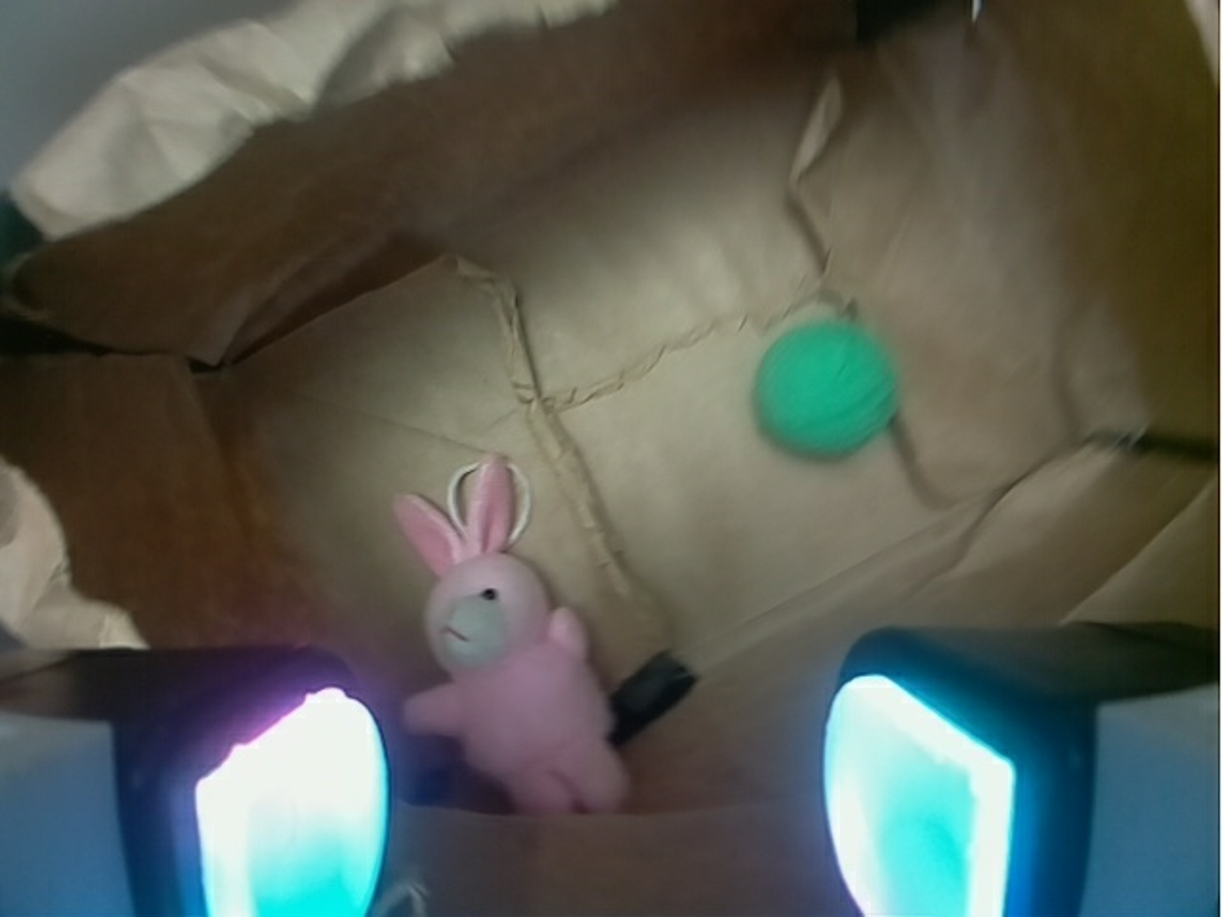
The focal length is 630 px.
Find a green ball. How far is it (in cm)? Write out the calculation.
Position in the image: (825, 381)
Endpoints: (755, 387), (896, 387)
Apparent size = 896 - 755 = 141 px
Actual size ~ 4.0 cm
Depth = focal length * actual size / apparent size = 630 * 4.0 / 141 = 17.9 cm
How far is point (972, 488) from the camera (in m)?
0.204
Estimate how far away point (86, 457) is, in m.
0.142
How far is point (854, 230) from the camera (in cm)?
20.2
